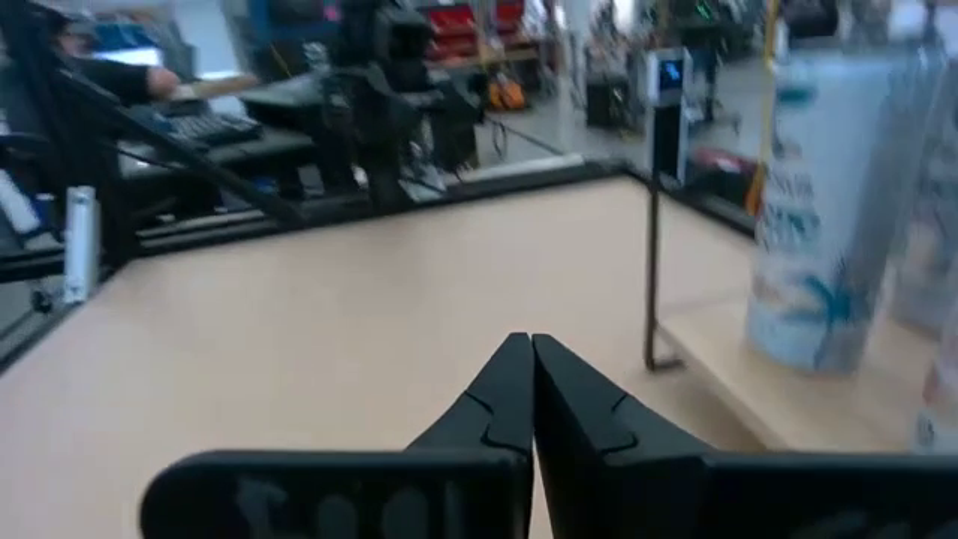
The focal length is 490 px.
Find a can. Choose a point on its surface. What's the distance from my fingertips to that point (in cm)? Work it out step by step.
Where the fingertips would meet: pixel (528, 353), depth ≈ 10.9 cm
Can: pixel (853, 95), depth ≈ 20.6 cm
Forward = object depth − fingertip depth = 20.6 − 10.9 = 9.7 cm
Right of the fingertips ≈ 15.0 cm
Down from the fingertips ≈ -9.5 cm
Total distance = √(forward² + right² + down²) = √(9.7² + 15.0² + (-9.5)²) = 20.2 cm
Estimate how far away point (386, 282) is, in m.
0.508
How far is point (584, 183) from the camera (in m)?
0.759
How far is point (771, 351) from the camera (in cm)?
25.0
